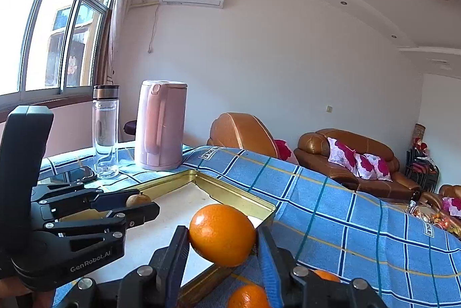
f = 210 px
distance camera to the orange @ column 221, row 232 = 10.5 cm
the orange @ column 221, row 232 width estimate = 3.8 cm
the cloth @ column 336, row 229 camera range = 35.8 cm
